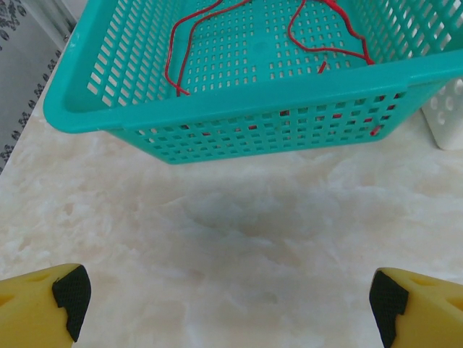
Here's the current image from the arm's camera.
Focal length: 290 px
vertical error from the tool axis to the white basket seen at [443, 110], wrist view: up by 2.8 centimeters
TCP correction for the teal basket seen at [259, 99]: right by 1.4 centimeters, then up by 4.5 centimeters
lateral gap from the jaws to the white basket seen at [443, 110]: right by 14.7 centimeters
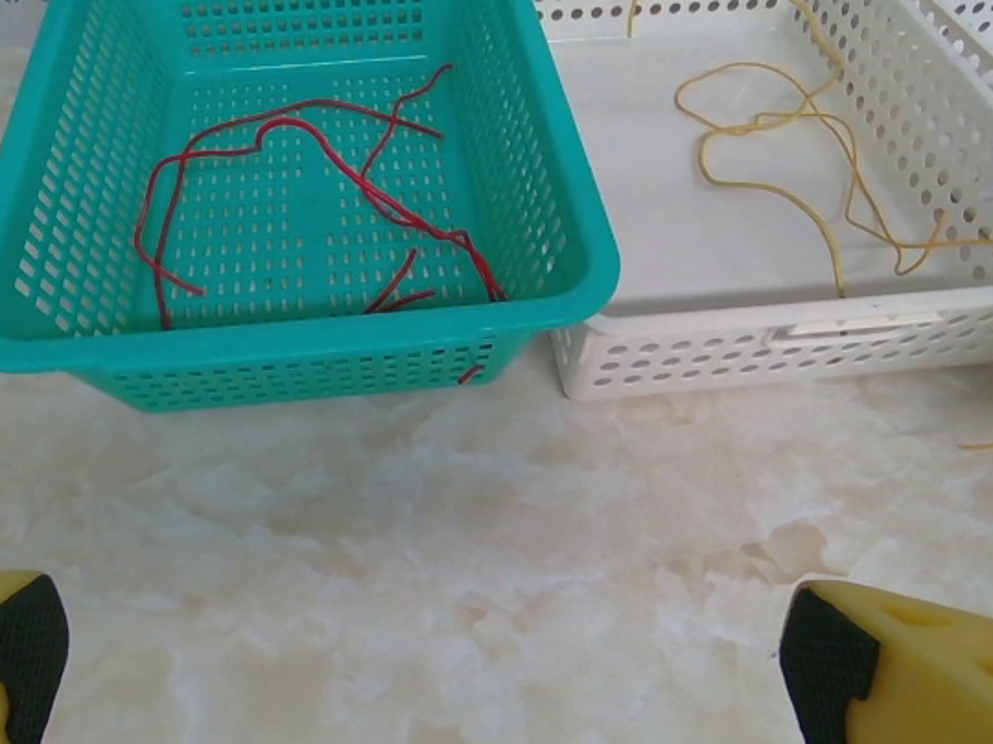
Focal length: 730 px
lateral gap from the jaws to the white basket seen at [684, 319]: right by 10.8 centimeters
